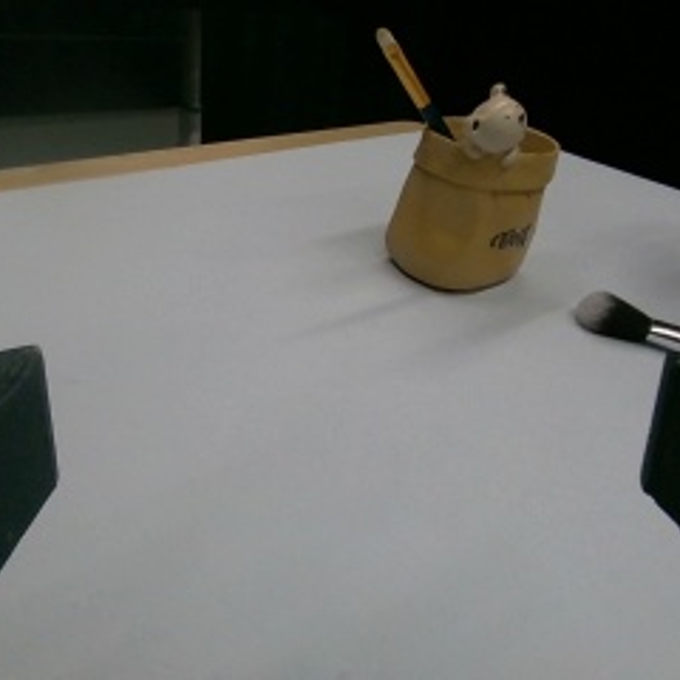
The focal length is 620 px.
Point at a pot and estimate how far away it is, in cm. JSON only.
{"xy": [466, 213], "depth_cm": 31.5}
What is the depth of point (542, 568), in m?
0.20
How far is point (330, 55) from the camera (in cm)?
169.3
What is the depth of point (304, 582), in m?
0.18
